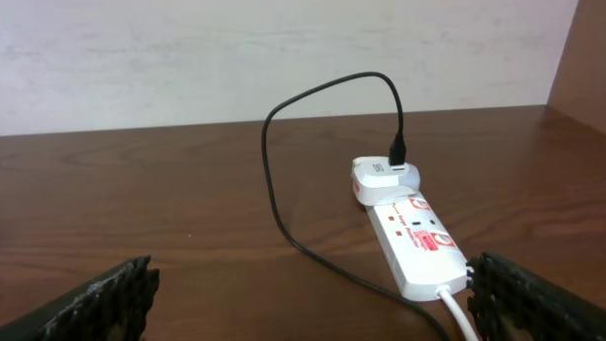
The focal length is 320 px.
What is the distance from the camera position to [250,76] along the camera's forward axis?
573mm

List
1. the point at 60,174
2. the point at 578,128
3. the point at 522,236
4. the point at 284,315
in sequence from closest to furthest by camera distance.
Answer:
1. the point at 284,315
2. the point at 522,236
3. the point at 60,174
4. the point at 578,128

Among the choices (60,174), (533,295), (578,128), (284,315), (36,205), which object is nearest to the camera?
(533,295)

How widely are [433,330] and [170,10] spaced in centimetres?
55.5

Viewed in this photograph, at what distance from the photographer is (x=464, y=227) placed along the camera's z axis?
0.345 m

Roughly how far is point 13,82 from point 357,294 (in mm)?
651

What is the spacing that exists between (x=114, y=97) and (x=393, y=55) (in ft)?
1.654

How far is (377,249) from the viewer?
0.318m

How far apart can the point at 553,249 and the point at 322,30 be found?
446 millimetres

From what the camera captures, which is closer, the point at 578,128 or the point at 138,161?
the point at 138,161

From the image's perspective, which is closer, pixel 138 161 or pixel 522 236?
pixel 522 236

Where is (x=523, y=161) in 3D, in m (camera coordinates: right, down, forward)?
(0.313, -0.013, 0.453)

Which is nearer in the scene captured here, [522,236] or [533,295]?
[533,295]

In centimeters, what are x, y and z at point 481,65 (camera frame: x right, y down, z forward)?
(33.5, -19.8, 59.8)

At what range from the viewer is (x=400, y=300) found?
10.48 inches

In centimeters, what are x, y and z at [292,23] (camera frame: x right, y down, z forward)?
(-1.7, -24.6, 53.5)

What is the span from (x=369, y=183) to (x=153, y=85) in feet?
1.424

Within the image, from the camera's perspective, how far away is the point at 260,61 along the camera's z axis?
56.1 centimetres

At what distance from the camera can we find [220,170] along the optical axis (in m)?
0.468

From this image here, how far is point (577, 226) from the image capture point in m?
0.337

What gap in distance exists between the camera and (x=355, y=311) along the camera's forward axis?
26.2 centimetres

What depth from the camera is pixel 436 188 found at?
407 mm

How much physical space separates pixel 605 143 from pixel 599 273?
319 mm
